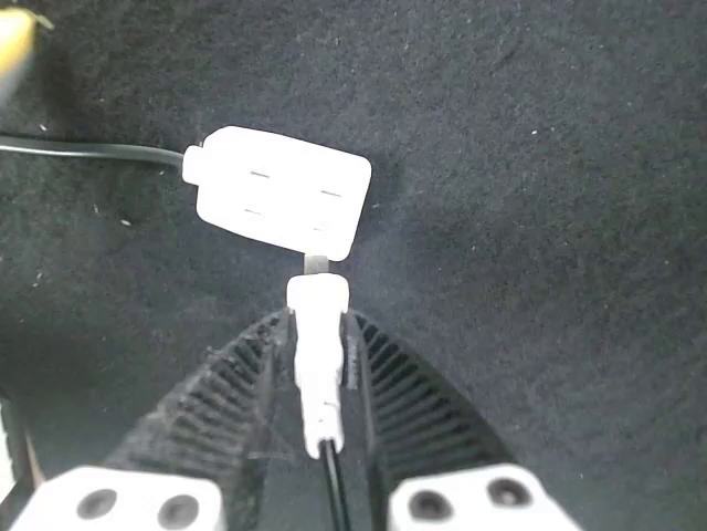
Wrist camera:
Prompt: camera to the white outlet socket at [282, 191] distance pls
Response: ~149 mm

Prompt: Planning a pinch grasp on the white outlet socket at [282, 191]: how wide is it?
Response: ~33 mm

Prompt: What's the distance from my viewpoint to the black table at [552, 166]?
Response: ~157 mm

